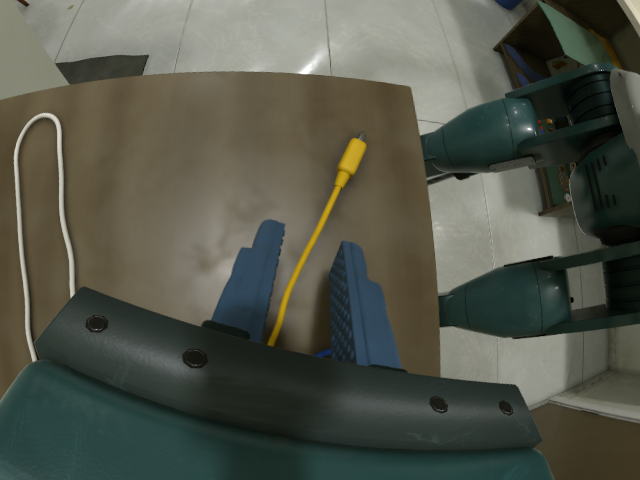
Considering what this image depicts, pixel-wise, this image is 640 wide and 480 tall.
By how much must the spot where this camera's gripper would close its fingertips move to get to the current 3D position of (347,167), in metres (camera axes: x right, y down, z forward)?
(0.024, -0.052, 0.061)

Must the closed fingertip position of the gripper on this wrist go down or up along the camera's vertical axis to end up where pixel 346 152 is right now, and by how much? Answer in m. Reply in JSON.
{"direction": "up", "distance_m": 0.063}

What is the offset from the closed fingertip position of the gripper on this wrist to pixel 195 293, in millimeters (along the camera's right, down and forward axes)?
(-71, 28, 40)

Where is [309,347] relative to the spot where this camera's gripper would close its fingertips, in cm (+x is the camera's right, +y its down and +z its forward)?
(-0.1, 6.2, 4.7)

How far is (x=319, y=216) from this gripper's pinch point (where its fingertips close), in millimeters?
67

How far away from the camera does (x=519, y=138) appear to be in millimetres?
409

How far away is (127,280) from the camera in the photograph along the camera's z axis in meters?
0.18

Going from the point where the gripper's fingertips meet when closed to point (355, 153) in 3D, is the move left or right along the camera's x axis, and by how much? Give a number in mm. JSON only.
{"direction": "right", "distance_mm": 29}

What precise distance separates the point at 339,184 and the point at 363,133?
1.74 inches

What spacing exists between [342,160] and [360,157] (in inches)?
0.51

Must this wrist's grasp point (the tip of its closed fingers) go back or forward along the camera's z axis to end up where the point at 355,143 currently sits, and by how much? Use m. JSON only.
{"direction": "forward", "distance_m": 0.065}

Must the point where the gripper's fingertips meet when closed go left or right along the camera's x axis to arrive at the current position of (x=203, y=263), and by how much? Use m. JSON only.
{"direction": "left", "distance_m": 0.066}

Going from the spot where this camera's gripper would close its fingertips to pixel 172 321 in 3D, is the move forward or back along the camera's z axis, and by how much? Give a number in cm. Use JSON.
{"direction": "back", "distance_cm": 9.2}

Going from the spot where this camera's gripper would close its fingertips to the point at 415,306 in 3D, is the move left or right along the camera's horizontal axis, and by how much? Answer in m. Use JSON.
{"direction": "right", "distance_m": 0.071}

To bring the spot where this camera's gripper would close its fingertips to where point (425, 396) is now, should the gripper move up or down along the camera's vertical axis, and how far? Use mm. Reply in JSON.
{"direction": "down", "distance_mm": 29}

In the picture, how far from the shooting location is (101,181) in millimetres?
192

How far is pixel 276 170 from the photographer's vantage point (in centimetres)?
21.6

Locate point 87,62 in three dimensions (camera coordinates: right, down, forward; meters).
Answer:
(-0.942, -0.719, 0.982)

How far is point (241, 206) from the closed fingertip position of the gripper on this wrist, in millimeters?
75
